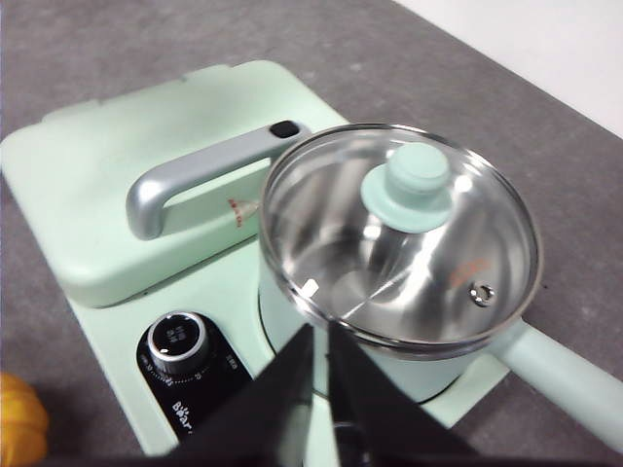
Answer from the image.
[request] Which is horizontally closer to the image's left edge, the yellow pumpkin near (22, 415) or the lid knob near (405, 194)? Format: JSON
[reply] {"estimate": "the yellow pumpkin"}
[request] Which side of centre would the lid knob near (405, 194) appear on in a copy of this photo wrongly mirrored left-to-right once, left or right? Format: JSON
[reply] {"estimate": "left"}
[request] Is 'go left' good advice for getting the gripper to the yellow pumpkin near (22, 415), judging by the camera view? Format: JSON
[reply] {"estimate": "yes"}
